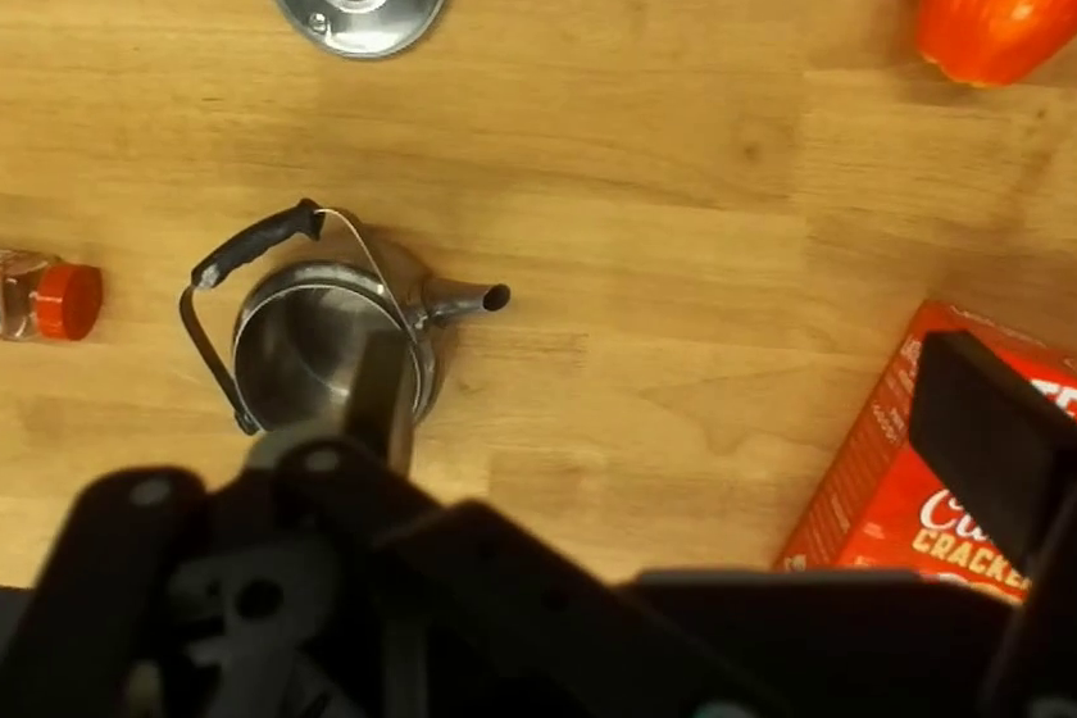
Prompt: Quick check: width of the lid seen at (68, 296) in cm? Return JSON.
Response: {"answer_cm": 3.8}

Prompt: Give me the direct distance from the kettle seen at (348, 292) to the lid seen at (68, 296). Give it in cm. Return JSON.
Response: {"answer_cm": 17.4}

